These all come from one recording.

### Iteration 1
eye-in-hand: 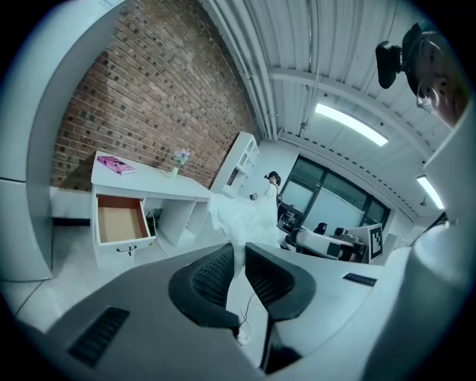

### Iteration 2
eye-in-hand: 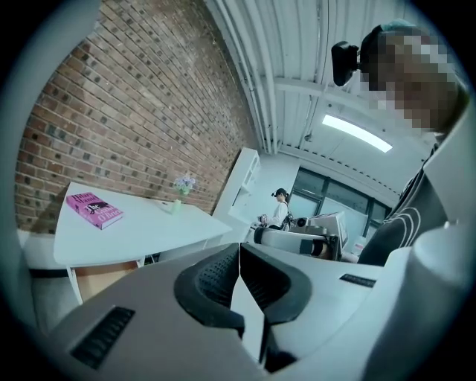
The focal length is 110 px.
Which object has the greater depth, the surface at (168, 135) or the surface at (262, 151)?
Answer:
surface at (262, 151)
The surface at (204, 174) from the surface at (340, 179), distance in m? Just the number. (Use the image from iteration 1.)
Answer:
3.92
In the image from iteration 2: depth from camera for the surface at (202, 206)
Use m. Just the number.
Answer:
1.72
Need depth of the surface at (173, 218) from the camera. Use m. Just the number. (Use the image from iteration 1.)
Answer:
1.26
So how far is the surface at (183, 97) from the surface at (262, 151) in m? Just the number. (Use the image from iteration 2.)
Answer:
2.89
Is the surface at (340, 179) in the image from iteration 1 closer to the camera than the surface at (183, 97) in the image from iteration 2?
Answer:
no
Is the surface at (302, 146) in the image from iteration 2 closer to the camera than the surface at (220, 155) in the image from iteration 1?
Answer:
no
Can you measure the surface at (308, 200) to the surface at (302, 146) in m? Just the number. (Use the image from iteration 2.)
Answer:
1.58
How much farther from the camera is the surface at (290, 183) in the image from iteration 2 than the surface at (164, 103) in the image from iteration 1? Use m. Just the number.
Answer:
2.08
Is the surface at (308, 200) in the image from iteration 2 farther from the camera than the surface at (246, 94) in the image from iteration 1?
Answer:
yes
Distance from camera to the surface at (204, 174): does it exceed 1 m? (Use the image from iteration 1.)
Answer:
yes
